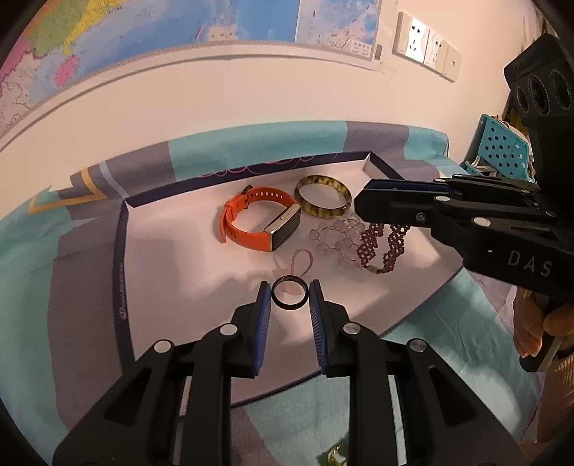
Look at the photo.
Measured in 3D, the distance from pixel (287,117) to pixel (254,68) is 3.4 in.
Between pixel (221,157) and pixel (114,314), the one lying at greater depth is pixel (221,157).
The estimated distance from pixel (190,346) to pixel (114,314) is 3.0 in.
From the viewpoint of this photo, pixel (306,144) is 11.5 in away.
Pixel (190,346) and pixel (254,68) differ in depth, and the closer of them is pixel (190,346).
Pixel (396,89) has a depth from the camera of 11.9 in.
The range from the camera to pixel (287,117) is 10.8 in.
